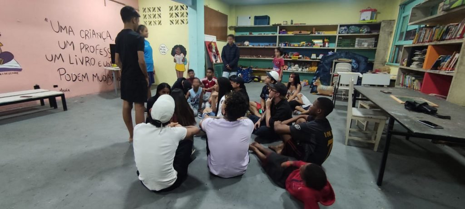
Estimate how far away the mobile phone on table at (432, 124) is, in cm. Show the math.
Opposite edges: (419, 120), (441, 128)
Real span ≈ 17.4 cm
Apparent span = √((441 - 419)² + (128 - 120)²) = 23 px
Focal length ≈ 210 px
Distance from the camera = focal length · real span / apparent span = 210 · 17.4 / 23 = 158.9 cm
